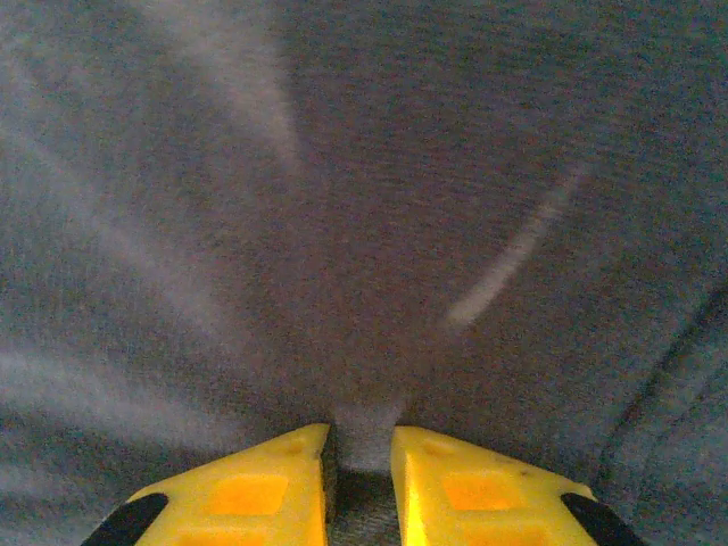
Estimate the real-world distance between the surface at (294, 313) and the surface at (279, 379). Use mm. -> 16 mm
I'd like to know which is nearer the camera: the surface at (584, 383) or the surface at (299, 494). -> the surface at (299, 494)
Determine the distance from the surface at (32, 290) to the surface at (584, 383). Use mm. -> 107 mm
In this picture, how far from the camera is the surface at (32, 290) in mm? -> 85 mm
The surface at (294, 313) — depth in mm? -> 83 mm
Which one is closer up, the surface at (205, 94) or the surface at (279, 379)? -> the surface at (205, 94)
Straight-line distance, the surface at (299, 494) to the surface at (205, 94) in mm? -> 61 mm
How far does the surface at (592, 274) lie from the point of view of this shot in mm? -> 76 mm
